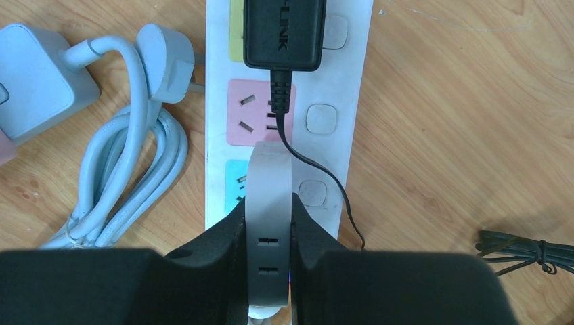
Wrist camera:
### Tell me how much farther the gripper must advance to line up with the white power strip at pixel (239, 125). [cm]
Roughly 3.0 cm.

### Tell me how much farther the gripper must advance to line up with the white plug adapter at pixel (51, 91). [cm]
Roughly 3.8 cm.

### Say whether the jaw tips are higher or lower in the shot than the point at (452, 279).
The jaw tips are higher in the shot.

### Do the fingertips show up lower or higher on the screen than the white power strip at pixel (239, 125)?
In the photo, the fingertips appear lower than the white power strip at pixel (239, 125).

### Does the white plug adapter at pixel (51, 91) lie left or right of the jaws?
I'm going with left.

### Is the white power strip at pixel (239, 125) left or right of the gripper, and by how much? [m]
0.017 m to the left, approximately.

